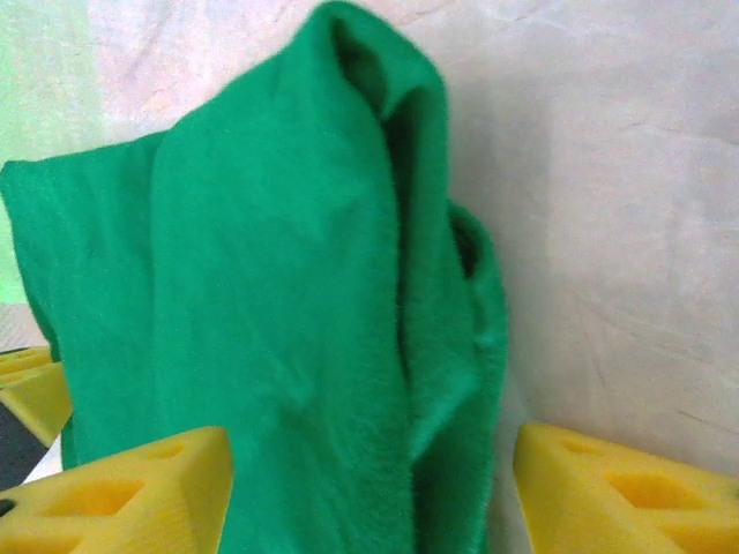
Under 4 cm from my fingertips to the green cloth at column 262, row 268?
No.

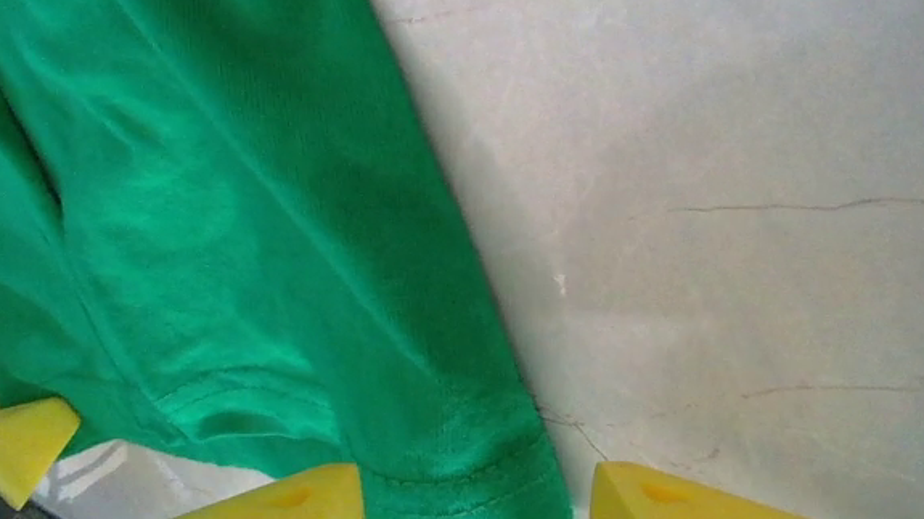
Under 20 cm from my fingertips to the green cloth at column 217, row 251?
Yes.

